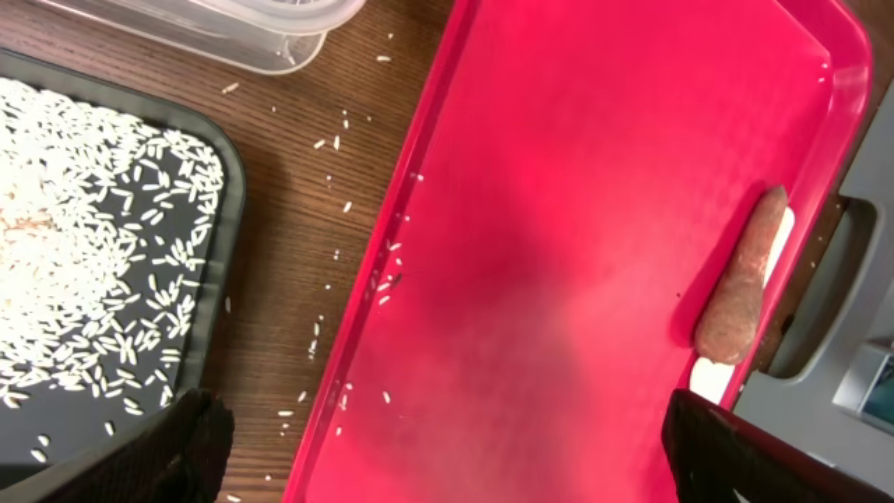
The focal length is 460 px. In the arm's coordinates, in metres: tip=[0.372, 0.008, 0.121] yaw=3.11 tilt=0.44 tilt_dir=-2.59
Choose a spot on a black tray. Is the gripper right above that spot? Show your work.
Black tray: at (73, 412)
Going straight down, the gripper lands at: (344, 266)
Offset right in the image ≈ -0.114 m
Offset up in the image ≈ -0.054 m
Image right, in the arm's axes = (cos(yaw), sin(yaw)) = (cos(3.11), sin(3.11)) = (-1.000, 0.032)
Image up, in the arm's axes = (-sin(yaw), cos(yaw)) = (-0.032, -1.000)
Move = offset right × image right + offset up × image up = -0.114 × (-1.000, 0.032) + (-0.054) × (-0.032, -1.000) = (0.116, 0.050) m
New position = tip + move = (0.372, 0.008) + (0.116, 0.050) = (0.488, 0.058) m
Distance to move = √(0.116² + 0.050²) = 0.126 m
Lined up (within 0.02 m)? 0.126 ≥ 0.02, so no
